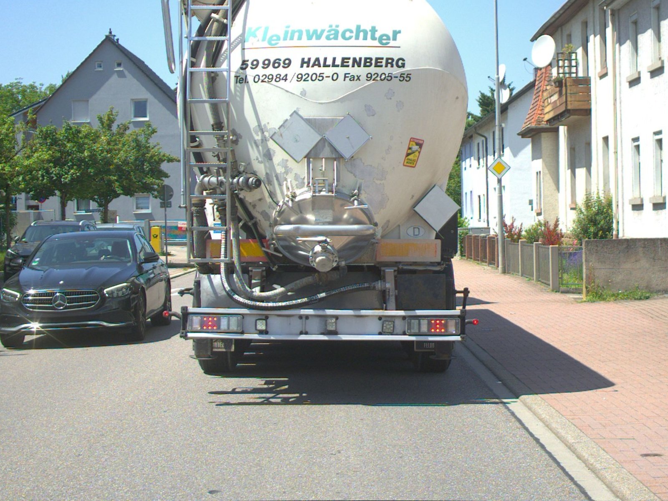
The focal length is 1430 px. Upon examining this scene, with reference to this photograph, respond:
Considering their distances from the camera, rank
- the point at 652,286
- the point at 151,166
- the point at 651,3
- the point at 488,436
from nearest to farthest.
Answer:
the point at 488,436 < the point at 652,286 < the point at 651,3 < the point at 151,166

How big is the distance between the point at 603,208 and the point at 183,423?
2727cm

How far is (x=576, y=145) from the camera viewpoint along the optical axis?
44.9 metres

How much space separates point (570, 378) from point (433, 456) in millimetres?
4466

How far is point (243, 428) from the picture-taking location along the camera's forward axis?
35.2ft

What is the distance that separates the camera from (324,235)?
1113 centimetres

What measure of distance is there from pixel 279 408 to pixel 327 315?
0.86 metres

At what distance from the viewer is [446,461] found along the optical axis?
29.9ft

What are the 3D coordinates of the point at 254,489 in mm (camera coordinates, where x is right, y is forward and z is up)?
(-456, 8193, -1359)

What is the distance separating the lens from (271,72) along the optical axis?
11540mm

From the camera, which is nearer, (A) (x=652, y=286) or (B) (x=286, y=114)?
(B) (x=286, y=114)

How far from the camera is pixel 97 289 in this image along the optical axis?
18.4 metres

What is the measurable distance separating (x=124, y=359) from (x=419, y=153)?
587cm

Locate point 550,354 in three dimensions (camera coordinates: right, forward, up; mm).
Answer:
(2434, 16082, -1162)

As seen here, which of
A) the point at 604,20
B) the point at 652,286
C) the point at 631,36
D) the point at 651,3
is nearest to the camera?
the point at 652,286

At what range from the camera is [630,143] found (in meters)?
36.1

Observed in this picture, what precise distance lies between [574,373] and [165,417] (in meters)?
4.69

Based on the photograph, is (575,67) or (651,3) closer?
(651,3)

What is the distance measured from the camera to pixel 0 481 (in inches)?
332

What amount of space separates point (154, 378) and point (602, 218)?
2405 cm

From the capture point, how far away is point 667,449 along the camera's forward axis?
9418 mm

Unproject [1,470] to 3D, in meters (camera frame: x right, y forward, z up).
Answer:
(-2.03, 8.77, -1.34)

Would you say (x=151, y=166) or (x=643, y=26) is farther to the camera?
(x=151, y=166)
